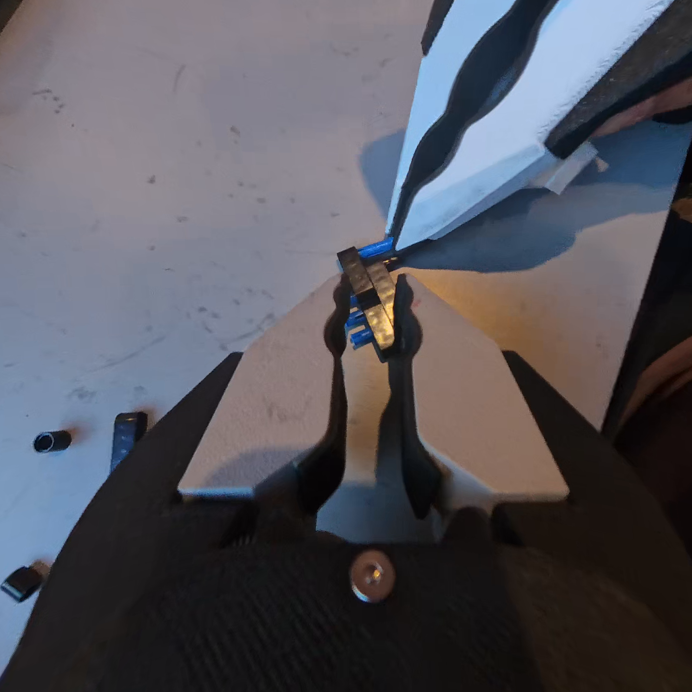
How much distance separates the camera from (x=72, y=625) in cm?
5.5

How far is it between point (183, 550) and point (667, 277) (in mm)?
300

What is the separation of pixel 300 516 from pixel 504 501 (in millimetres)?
38

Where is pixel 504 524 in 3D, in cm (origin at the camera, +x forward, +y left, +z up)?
(6.2, -2.6, -2.9)

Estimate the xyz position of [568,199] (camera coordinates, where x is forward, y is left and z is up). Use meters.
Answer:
(0.152, -0.099, 0.065)

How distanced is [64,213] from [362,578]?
7.47 inches

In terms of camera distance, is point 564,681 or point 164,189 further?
point 164,189

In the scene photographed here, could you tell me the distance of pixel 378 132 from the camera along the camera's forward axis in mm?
164

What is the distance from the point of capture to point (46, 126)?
0.18 meters

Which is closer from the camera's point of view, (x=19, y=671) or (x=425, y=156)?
(x=19, y=671)

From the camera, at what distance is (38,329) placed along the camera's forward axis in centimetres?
16.1

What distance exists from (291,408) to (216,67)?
181 mm

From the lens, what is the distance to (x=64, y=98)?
17.7cm

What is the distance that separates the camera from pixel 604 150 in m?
0.15

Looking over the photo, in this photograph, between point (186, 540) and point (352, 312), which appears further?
point (352, 312)

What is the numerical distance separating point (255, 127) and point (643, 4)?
14.6 centimetres

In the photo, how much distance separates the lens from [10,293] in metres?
0.16

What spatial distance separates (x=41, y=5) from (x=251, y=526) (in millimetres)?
270

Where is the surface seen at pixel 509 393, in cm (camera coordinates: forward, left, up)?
(8.1, -3.7, -1.0)

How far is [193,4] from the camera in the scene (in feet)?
0.59

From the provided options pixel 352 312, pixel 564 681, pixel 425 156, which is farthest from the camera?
pixel 352 312

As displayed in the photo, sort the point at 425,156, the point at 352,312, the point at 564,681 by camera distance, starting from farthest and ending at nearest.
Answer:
the point at 352,312, the point at 425,156, the point at 564,681

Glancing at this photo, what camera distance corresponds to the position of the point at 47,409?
0.512 feet
